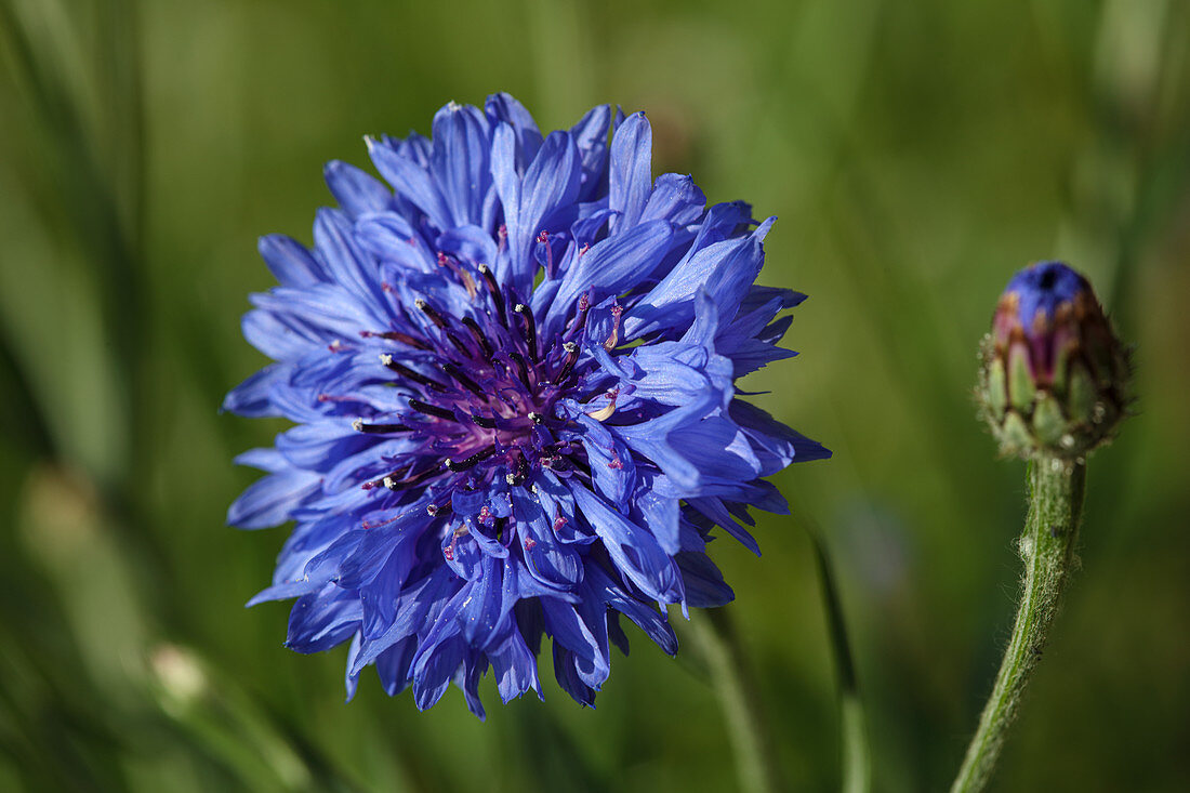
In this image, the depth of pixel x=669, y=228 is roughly 108 mm.
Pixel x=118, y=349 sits 158 mm from the camera.
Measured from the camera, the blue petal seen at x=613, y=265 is 111 mm away.
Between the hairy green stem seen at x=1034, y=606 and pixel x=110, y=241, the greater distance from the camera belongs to pixel x=110, y=241.
